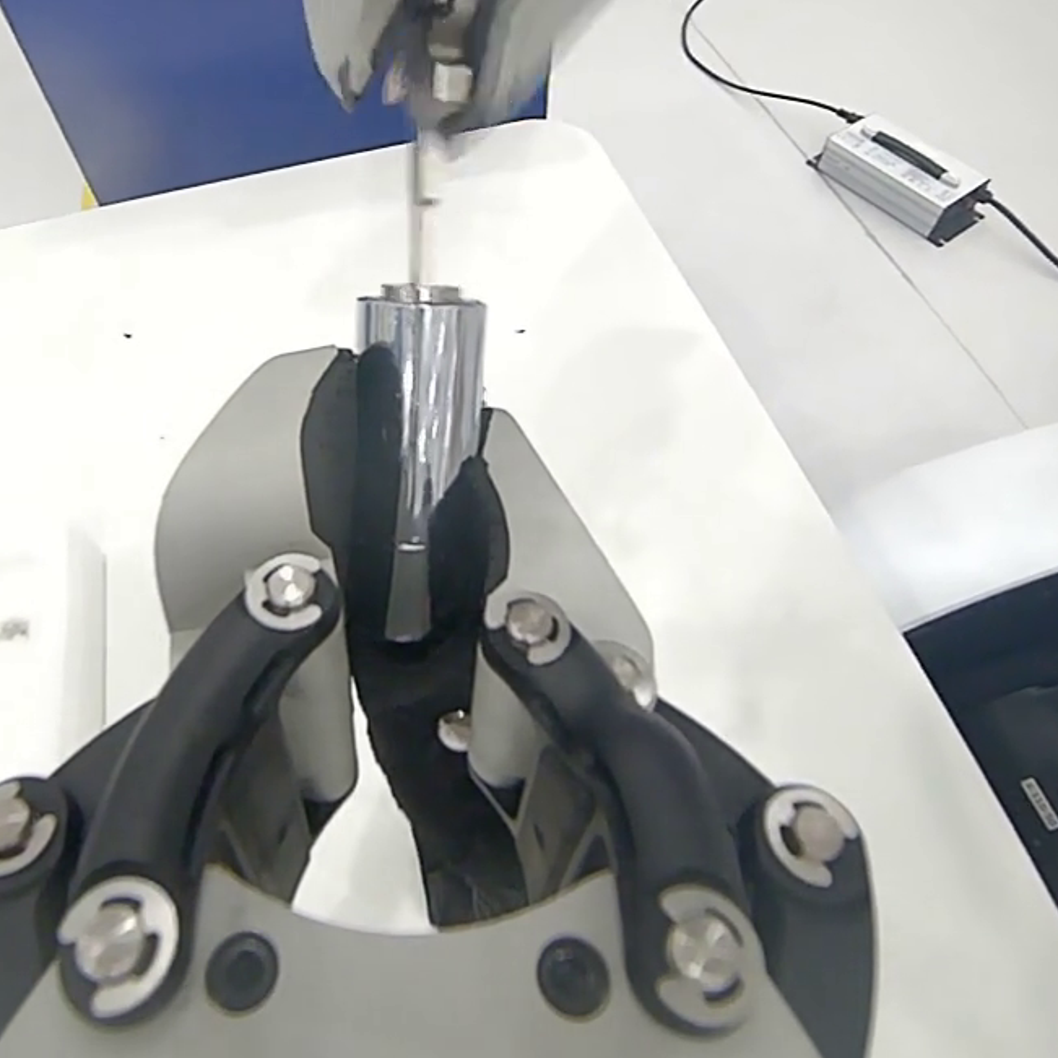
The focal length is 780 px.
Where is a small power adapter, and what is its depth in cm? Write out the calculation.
Pixel: (917, 182)
Edges: (831, 134), (977, 220)
Size in pixels = √((977 − 831)² + (220 − 134)²) = 169 px
Physical size ≈ 28.7 cm
Depth = focal length × physical size / size in pixels = 780 × 28.7 / 169 = 132.5 cm
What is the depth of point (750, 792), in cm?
7.5
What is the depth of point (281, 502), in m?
0.094
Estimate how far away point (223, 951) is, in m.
0.060
